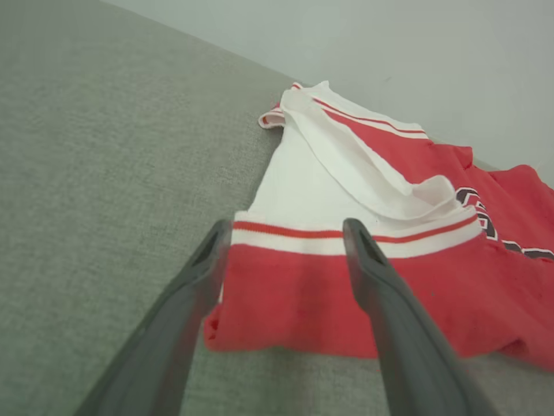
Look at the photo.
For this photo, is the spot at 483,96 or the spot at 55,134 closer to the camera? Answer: the spot at 55,134
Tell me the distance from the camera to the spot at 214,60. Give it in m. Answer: 0.258 m
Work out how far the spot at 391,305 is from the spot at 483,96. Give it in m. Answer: 0.648 m
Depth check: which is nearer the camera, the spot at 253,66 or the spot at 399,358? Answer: the spot at 399,358
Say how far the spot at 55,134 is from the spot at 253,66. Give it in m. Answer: 0.205 m
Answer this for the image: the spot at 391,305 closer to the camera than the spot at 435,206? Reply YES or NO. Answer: YES
